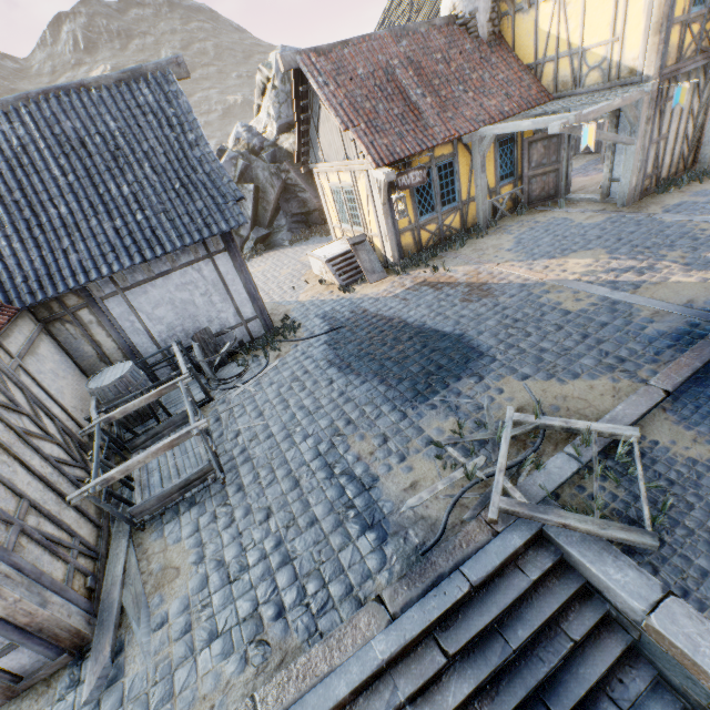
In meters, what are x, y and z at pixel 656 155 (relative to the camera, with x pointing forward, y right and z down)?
(9.94, 8.43, -5.57)

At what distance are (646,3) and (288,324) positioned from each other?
1123 cm

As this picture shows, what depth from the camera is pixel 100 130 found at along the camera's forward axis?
23.2 feet

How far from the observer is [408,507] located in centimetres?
451

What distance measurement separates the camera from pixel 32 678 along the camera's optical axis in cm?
392

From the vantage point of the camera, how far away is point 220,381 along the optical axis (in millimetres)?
8047

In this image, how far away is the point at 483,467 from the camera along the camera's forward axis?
4.71 metres

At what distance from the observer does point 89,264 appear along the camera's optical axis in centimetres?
649

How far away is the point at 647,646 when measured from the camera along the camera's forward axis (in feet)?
11.2

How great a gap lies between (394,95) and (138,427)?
10.5 m

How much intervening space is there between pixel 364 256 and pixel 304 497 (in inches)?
315

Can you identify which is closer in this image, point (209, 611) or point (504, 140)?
point (209, 611)

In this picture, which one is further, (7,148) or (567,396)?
(7,148)

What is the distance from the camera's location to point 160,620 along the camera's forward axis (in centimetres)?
418

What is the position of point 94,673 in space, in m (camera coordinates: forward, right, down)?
(3.81, -2.79, 3.42)

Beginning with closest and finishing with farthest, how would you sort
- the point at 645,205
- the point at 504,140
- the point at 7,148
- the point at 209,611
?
the point at 209,611, the point at 7,148, the point at 645,205, the point at 504,140

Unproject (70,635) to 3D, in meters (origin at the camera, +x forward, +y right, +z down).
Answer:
(4.00, -3.21, 3.16)

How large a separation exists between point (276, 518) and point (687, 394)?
586 cm

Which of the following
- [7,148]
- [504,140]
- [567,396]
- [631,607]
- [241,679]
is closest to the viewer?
[631,607]

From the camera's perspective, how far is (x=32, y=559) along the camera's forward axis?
3938 mm

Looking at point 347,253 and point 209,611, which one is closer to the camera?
point 209,611

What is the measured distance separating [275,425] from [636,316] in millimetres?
6763

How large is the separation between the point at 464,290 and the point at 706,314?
435 cm
